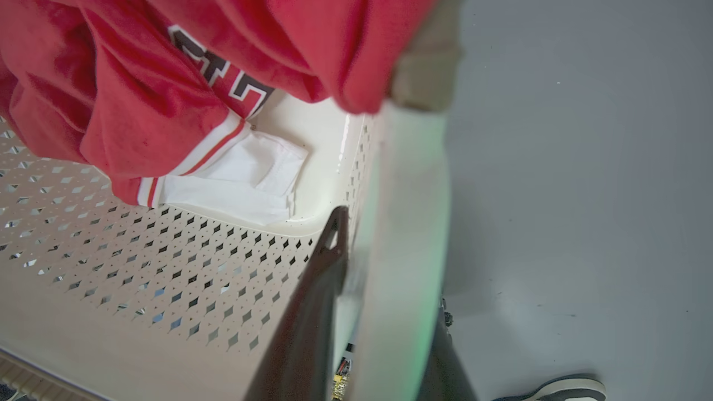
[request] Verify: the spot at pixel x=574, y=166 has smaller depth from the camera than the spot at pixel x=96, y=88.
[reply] no
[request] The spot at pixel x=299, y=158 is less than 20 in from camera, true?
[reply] yes
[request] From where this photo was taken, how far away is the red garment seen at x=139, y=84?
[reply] 5.9 in
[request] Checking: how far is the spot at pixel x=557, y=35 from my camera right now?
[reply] 13.4 in
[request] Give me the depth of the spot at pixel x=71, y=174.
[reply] 10.0 in
